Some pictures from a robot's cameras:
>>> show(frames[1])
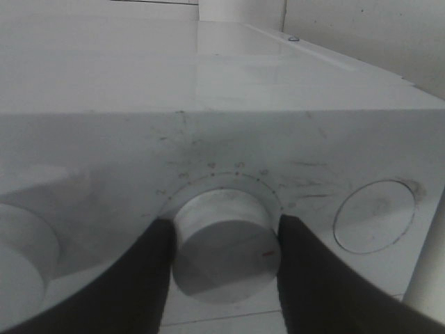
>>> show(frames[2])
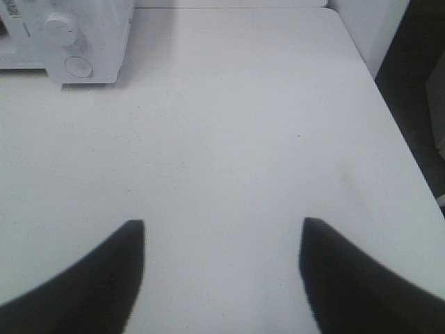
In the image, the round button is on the left.
